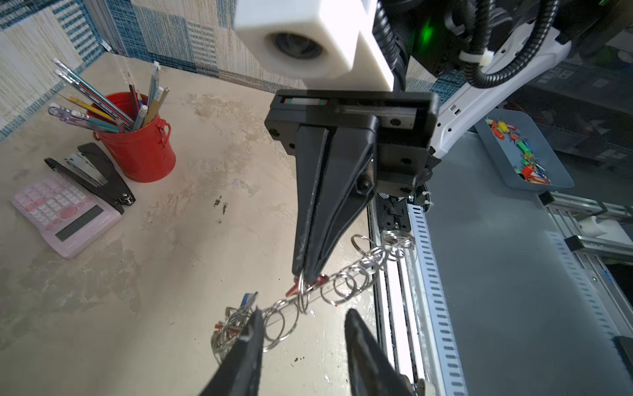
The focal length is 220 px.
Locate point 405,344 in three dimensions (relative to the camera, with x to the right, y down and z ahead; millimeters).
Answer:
(168, 234, 363)

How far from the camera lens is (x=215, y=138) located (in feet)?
1.665

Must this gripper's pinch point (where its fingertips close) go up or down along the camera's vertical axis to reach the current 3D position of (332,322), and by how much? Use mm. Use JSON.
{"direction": "down", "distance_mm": 146}

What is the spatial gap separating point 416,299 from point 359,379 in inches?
15.85

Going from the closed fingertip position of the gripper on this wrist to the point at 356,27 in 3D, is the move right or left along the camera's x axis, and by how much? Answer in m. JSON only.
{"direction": "right", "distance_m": 0.018}

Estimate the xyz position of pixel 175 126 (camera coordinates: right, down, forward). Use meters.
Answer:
(-0.290, -0.137, 0.502)

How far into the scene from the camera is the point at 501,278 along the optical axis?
18.27 inches

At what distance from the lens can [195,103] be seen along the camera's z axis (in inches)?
21.72

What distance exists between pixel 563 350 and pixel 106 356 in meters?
0.746

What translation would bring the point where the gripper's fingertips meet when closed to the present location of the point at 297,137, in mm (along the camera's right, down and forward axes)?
(-3, -81, 39)

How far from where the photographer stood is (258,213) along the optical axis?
43.1 centimetres

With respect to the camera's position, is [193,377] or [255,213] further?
[255,213]

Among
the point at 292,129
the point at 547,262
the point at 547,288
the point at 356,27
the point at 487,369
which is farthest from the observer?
the point at 547,262

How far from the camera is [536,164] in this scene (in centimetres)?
66.9

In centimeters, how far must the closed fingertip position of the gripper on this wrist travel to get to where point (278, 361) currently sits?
28.6

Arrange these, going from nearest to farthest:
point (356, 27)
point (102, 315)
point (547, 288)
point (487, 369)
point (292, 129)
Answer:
1. point (356, 27)
2. point (292, 129)
3. point (102, 315)
4. point (487, 369)
5. point (547, 288)

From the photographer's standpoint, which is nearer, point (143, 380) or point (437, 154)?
point (143, 380)

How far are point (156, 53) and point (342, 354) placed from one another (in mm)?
832

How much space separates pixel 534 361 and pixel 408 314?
23.3 centimetres

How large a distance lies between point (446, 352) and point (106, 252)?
1.858 ft

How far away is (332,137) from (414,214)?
0.447 meters

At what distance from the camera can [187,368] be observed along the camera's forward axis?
29.4cm

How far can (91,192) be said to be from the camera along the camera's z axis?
0.370 meters

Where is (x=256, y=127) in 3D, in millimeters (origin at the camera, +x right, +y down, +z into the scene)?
(-117, -148, 551)

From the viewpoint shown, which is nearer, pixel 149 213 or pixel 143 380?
pixel 143 380

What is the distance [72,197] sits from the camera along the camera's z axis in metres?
0.360

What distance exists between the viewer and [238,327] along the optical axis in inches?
4.69
